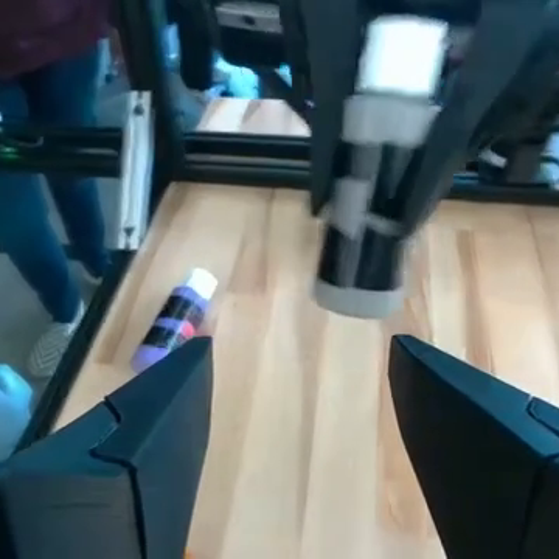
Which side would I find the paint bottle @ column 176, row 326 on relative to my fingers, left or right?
Left.

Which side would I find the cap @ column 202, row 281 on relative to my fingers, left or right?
Left.

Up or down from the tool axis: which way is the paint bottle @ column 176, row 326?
The gripper should go down.

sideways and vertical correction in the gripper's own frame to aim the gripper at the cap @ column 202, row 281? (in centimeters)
It's 6.3 centimeters left and 9.8 centimeters down.

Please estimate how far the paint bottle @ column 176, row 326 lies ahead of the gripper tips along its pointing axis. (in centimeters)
Roughly 25.1 centimeters ahead of the tips.

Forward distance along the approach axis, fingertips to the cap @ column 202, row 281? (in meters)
Approx. 0.297 meters.

